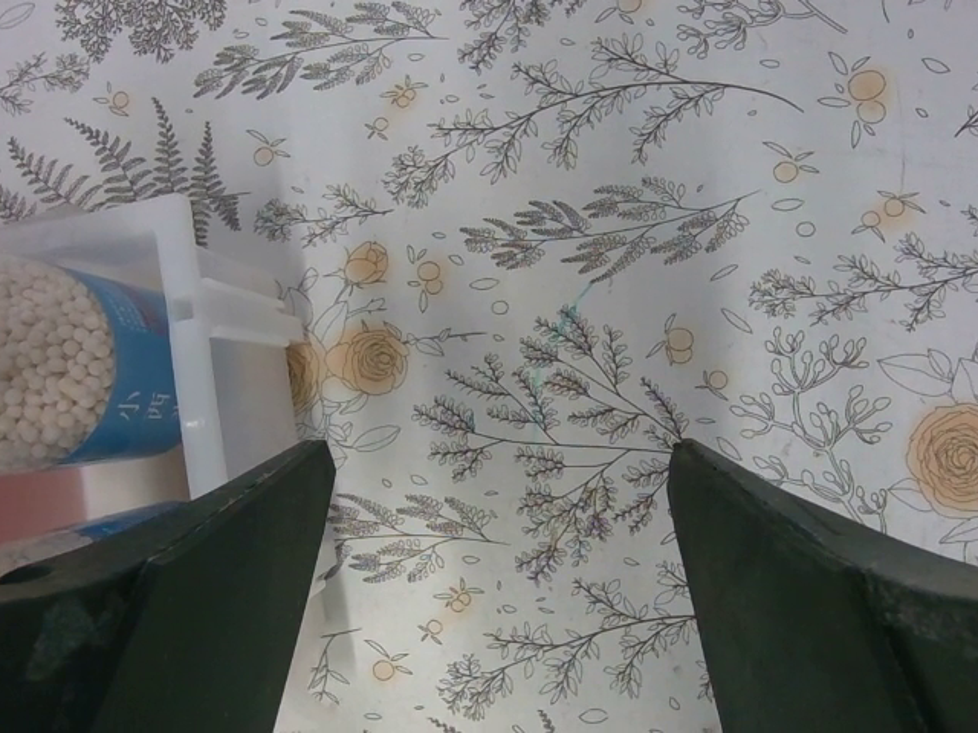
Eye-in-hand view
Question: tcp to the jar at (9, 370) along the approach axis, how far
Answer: 1.5 cm.

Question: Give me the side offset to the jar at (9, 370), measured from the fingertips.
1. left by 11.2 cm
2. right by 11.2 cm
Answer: 1

